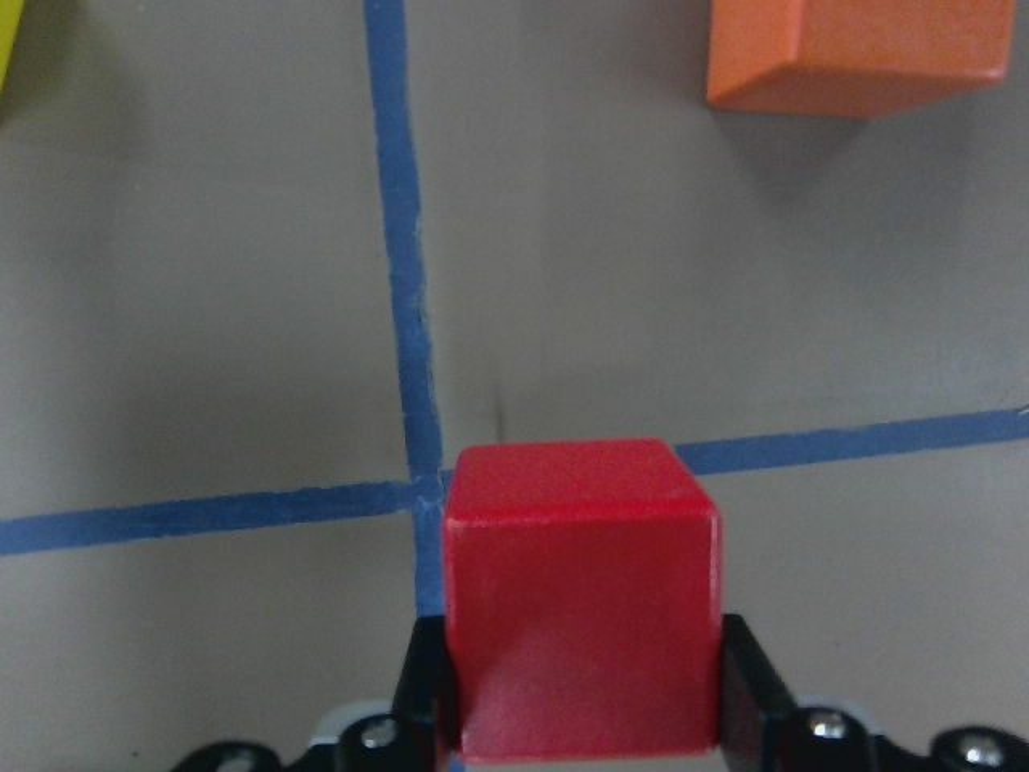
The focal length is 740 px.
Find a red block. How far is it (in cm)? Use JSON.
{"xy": [584, 546], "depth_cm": 13.6}
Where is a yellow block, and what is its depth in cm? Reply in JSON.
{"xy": [5, 39], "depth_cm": 16.6}
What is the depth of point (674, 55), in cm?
18.0
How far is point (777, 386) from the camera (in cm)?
19.8
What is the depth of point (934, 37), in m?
0.145
